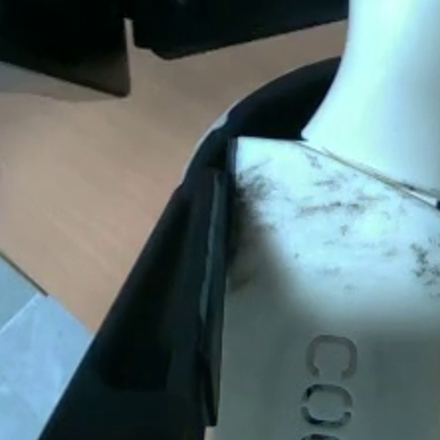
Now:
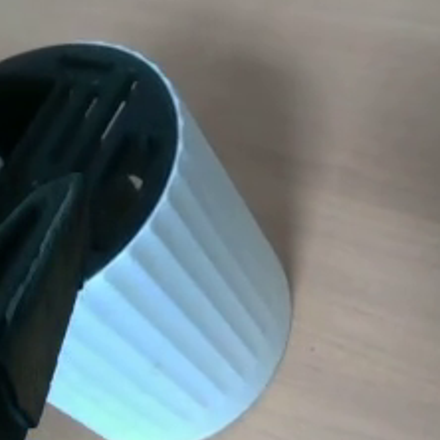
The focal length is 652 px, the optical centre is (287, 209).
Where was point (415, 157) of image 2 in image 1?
out of view
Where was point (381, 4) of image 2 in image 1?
out of view
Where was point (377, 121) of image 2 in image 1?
out of view
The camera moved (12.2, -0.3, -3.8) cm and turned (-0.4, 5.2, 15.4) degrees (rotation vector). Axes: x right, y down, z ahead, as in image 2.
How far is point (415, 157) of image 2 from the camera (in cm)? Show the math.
Same point in image 1: out of view, so can't triangulate
Depth by eye ≈ 44.7 cm
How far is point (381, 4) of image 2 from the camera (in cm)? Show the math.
Same point in image 1: out of view, so can't triangulate
Depth by eye ≈ 51.9 cm
